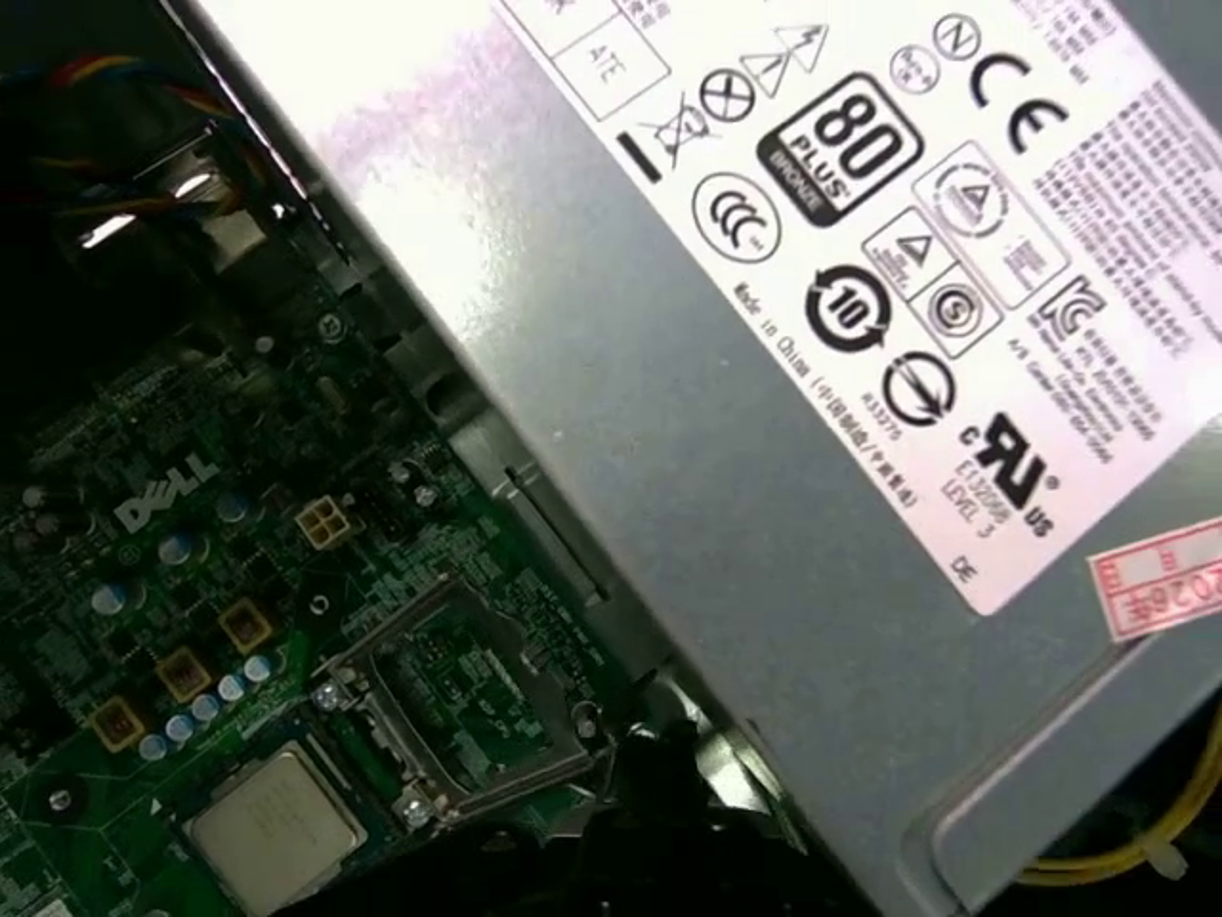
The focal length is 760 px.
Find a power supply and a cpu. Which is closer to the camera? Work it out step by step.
Power supply: pixel (764, 384), depth: about 5.8 cm
Cpu: pixel (272, 826), depth: about 17.9 cm
Comparison: 5.8 < 17.9
Closer to the camera: power supply
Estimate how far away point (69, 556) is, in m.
0.186
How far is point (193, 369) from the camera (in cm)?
19.3
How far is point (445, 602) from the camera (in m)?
0.192
